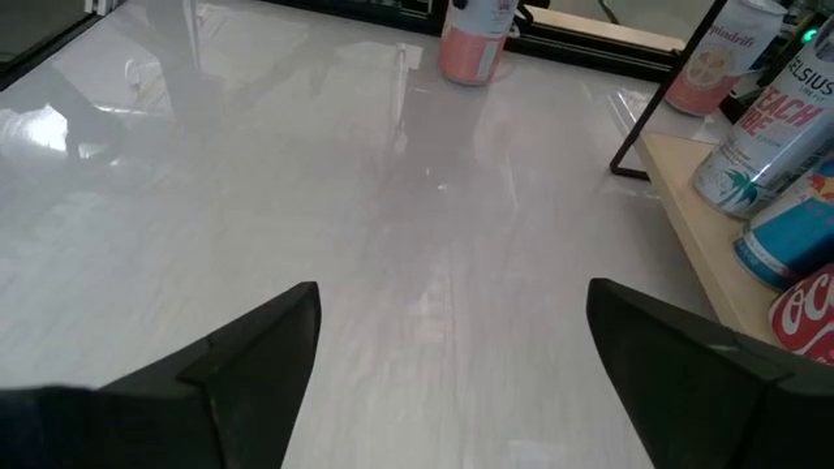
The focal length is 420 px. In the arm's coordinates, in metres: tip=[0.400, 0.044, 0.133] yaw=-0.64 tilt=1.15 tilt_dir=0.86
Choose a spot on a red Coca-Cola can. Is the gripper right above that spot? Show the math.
Red Coca-Cola can: pixel (803, 306)
Where the gripper would land: (390, 464)
Error right in the image: about 0.206 m
Error up in the image: about 0.065 m
Image right, in the arm's axes = (cos(yaw), sin(yaw)) = (cos(-0.64), sin(-0.64)) = (0.802, -0.597)
Image up, in the arm's axes = (-sin(yaw), cos(yaw)) = (0.597, 0.802)
Move = error right * image right + error up * image up = 0.206 * (0.802, -0.597) + 0.065 * (0.597, 0.802) = (0.204, -0.071) m
Target = tip + move = (0.400, 0.044) + (0.204, -0.071) = (0.604, -0.027) m
Distance to move = sqrt(0.204^2 + (-0.071)^2) = 0.216 m
Lined up (within 0.02 m)? 0.216 >= 0.02, so no
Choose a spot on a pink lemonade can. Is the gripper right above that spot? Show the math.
Pink lemonade can: pixel (476, 34)
Where the gripper would land: (390, 464)
Error right in the image: about 0.058 m
Error up in the image: about 0.370 m
Image right, in the arm's axes = (cos(yaw), sin(yaw)) = (cos(-0.64), sin(-0.64)) = (0.802, -0.597)
Image up, in the arm's axes = (-sin(yaw), cos(yaw)) = (0.597, 0.802)
Move = error right * image right + error up * image up = 0.058 * (0.802, -0.597) + 0.370 * (0.597, 0.802) = (0.267, 0.262) m
Target = tip + move = (0.400, 0.044) + (0.267, 0.262) = (0.667, 0.306) m
Distance to move = sqrt(0.267^2 + 0.262^2) = 0.374 m
Lined up (within 0.02 m)? 0.374 >= 0.02, so no
